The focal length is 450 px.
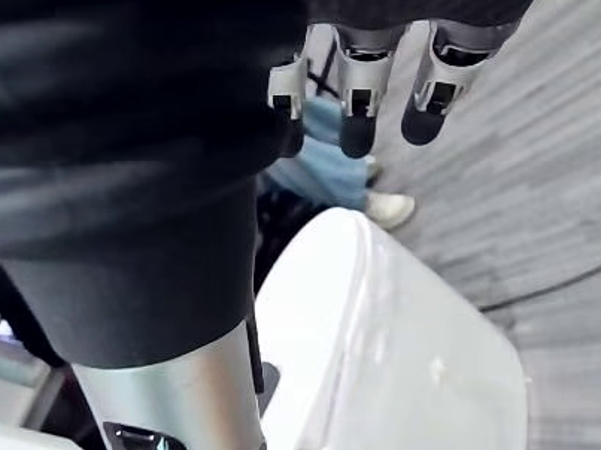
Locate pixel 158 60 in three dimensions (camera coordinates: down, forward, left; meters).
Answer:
(-0.014, 0.039, 0.012)

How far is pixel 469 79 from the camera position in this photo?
145 mm

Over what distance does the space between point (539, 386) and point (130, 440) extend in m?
0.854

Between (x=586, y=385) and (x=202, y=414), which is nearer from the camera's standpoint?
(x=202, y=414)

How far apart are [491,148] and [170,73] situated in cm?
125.6

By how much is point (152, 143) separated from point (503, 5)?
0.218 feet

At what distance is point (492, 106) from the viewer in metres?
1.263

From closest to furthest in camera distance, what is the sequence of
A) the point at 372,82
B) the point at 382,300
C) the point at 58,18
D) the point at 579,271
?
1. the point at 58,18
2. the point at 372,82
3. the point at 382,300
4. the point at 579,271

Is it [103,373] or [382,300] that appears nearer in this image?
[103,373]

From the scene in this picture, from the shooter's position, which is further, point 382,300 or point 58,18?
point 382,300

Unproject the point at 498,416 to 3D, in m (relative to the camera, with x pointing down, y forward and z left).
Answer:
(0.284, 0.664, -0.293)

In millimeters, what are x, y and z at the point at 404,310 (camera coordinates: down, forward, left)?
(119, 624, -144)

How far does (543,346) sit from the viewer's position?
787 millimetres

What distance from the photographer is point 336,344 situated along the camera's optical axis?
1.809ft

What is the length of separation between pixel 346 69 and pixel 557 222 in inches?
34.46

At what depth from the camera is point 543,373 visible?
0.762 metres

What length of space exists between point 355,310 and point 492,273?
0.516 m

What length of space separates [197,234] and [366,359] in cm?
53.3

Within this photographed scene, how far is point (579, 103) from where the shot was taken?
0.979 metres

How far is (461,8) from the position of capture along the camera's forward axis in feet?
0.248

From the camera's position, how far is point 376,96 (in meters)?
0.161

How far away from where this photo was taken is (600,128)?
89.8 centimetres

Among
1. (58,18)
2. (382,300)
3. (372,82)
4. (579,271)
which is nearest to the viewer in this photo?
(58,18)
